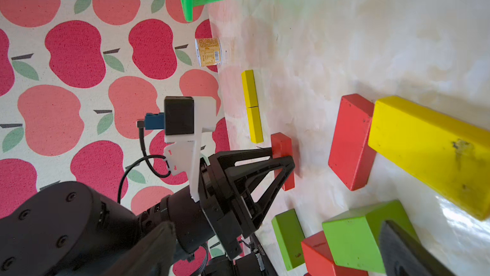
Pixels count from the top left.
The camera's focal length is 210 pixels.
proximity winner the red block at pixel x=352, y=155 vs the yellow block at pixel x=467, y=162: the yellow block
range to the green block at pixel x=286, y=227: 11 inches
